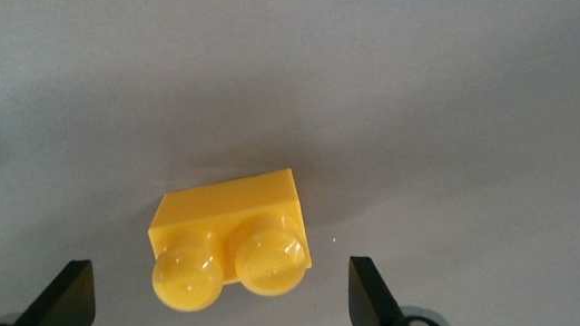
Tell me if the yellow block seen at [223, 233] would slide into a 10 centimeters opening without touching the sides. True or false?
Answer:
True
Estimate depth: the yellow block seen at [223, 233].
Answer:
Roughly 6.9 inches.
